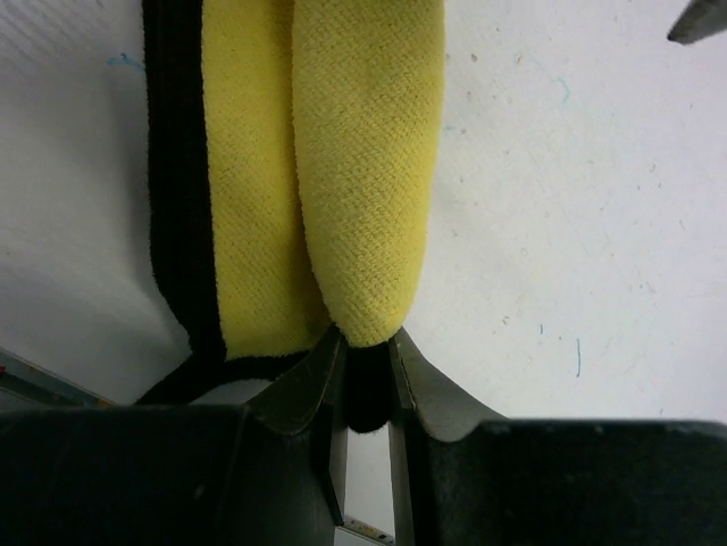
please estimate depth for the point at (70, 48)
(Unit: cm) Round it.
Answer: Around 11 centimetres
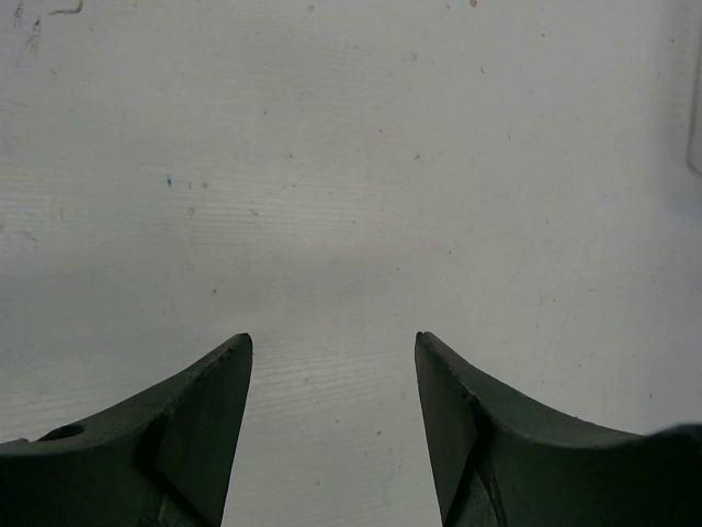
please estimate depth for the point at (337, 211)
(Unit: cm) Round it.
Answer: Around 27 centimetres
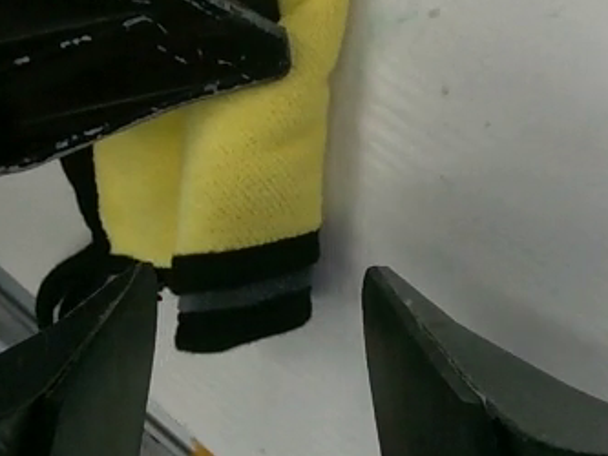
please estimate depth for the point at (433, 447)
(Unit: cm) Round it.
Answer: Around 9 centimetres
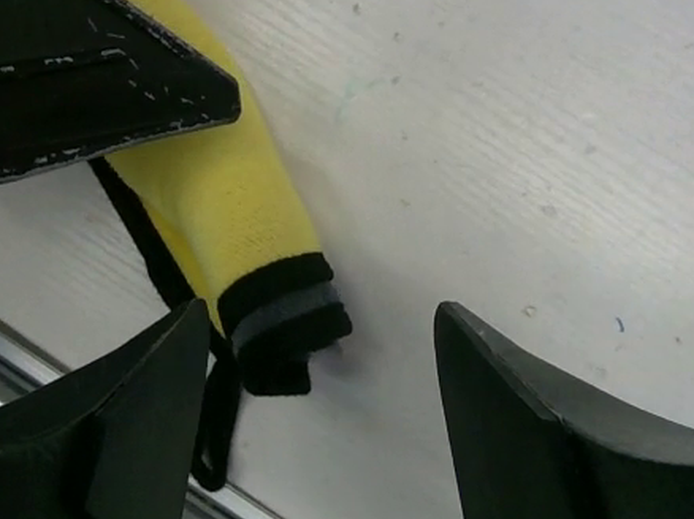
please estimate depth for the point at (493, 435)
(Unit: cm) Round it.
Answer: Around 10 centimetres
